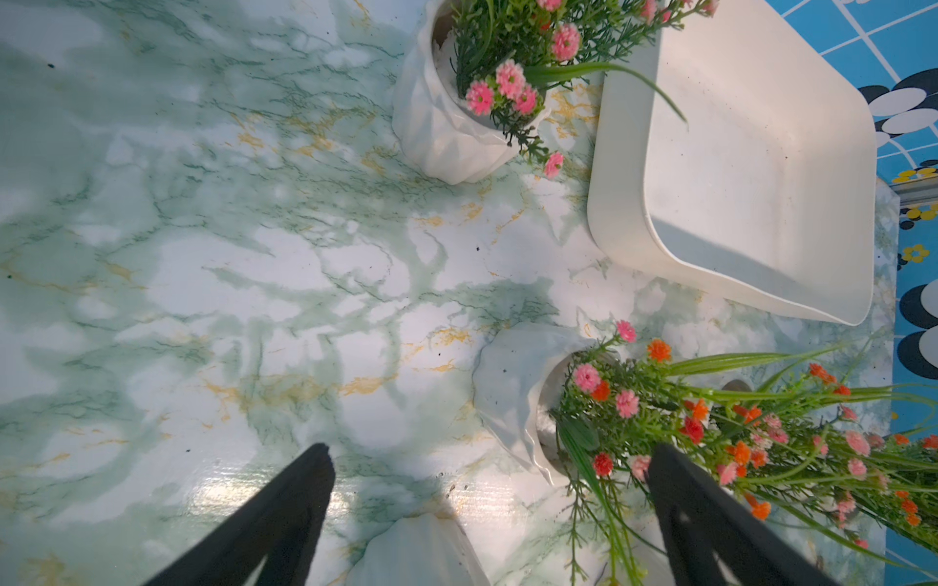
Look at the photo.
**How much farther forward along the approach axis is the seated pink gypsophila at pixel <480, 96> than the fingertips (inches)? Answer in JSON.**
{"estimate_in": 2.8}

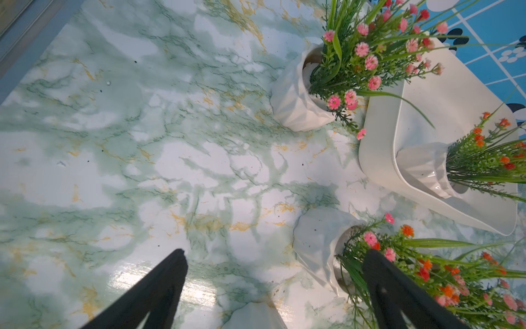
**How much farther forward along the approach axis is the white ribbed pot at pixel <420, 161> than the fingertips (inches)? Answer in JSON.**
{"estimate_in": 7.8}

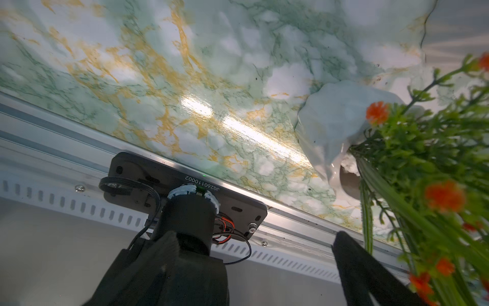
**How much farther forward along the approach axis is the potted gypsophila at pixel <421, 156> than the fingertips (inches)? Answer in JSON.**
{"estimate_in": 0.6}

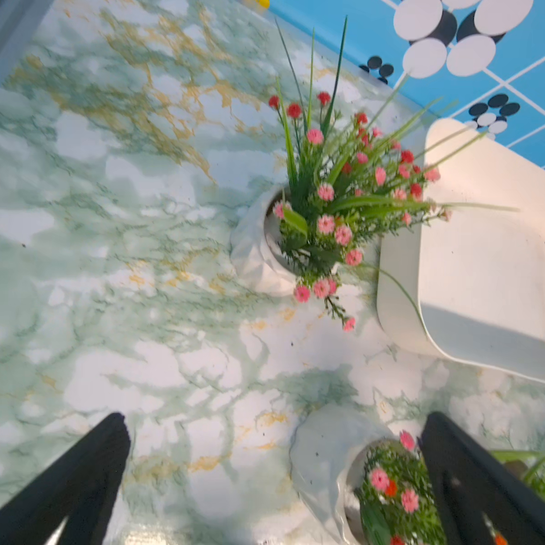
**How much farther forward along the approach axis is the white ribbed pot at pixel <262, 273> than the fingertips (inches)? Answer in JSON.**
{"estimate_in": 6.3}

